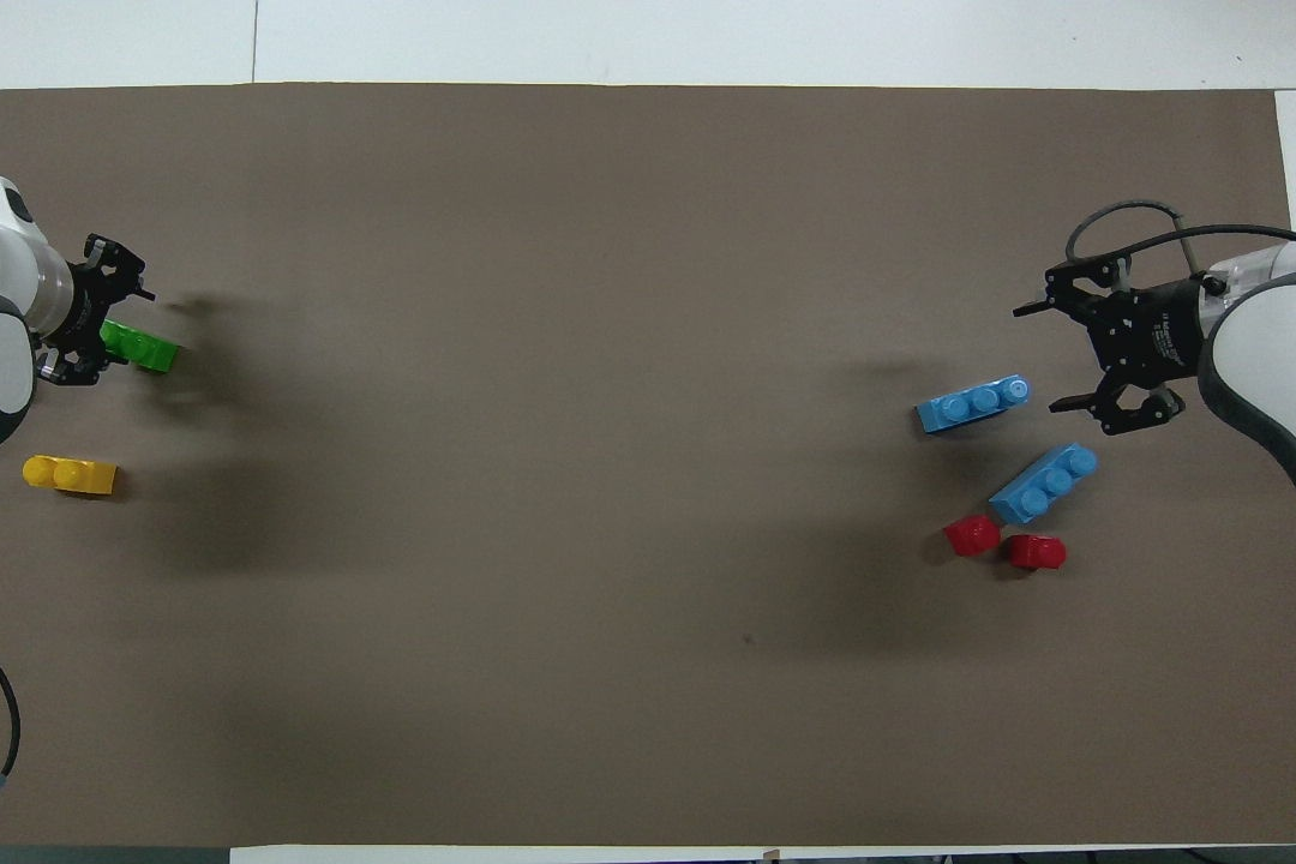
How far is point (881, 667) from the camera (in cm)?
83.3
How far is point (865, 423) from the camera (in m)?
0.862
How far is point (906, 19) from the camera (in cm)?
91.1
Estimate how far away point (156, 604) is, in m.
0.838
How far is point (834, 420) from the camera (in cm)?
85.8
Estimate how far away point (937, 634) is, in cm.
83.8
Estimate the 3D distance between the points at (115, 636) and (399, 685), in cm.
29.3
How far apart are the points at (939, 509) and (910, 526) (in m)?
0.035
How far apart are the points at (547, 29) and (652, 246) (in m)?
0.274
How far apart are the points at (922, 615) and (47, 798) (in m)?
0.891
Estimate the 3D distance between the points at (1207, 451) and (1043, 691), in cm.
30.5
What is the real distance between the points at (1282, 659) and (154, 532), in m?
1.158
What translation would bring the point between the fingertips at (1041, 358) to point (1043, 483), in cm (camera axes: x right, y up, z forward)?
4.8, -11.5, 8.4
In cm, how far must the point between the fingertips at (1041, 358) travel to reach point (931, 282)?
18.5
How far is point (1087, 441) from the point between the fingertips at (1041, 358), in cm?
19.0
